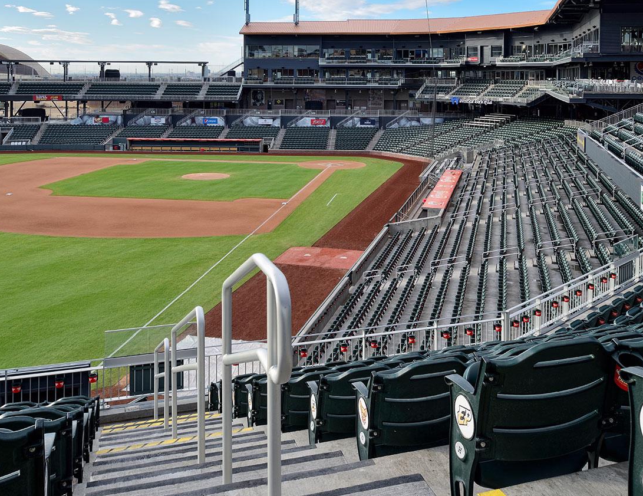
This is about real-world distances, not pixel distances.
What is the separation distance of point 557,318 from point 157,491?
10.3 metres

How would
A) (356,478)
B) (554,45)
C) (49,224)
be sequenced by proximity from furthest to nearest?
(554,45)
(49,224)
(356,478)

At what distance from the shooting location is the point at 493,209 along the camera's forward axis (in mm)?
30611

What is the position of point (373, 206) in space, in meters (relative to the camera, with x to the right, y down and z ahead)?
(3.34, -2.66, 40.61)

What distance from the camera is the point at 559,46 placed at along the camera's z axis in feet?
226

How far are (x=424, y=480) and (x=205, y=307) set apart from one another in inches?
733

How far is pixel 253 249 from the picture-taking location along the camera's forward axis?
29670 millimetres

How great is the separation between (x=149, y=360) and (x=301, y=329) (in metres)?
4.76

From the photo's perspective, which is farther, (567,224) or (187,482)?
(567,224)

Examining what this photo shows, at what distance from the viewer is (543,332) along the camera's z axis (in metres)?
12.7

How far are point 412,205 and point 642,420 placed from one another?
118 ft

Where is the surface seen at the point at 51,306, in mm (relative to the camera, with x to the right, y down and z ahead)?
(-8909, 1928, 21432)

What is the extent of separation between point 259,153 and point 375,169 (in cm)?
2020

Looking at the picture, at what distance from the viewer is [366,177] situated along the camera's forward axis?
54.3 meters

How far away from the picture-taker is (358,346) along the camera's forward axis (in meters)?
16.0

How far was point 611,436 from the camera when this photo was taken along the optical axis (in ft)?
12.0

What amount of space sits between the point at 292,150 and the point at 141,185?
29454 mm

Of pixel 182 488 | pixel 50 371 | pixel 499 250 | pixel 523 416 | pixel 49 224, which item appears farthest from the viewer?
pixel 49 224

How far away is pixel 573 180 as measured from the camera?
3124cm

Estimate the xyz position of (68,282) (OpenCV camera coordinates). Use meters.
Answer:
(-9.49, 1.28, 24.30)

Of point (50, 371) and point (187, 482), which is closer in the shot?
point (187, 482)

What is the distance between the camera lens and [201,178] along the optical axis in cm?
5390

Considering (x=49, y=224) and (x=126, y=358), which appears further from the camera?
(x=49, y=224)
